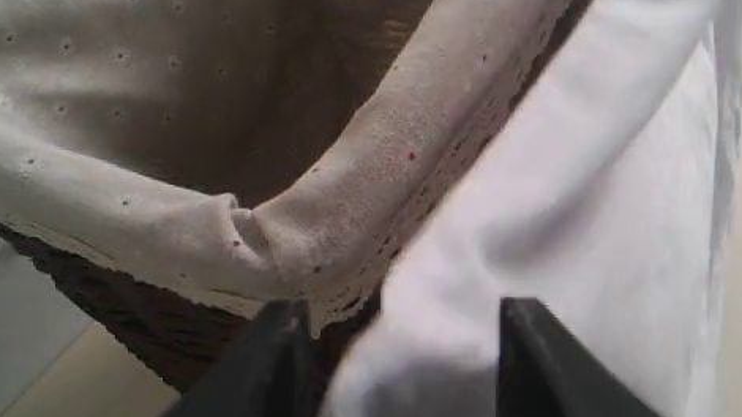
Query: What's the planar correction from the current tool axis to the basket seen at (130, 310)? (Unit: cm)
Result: 12.8 cm left, 13.2 cm down
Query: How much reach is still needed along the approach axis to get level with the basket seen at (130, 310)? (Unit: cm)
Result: Approx. 22.2 cm
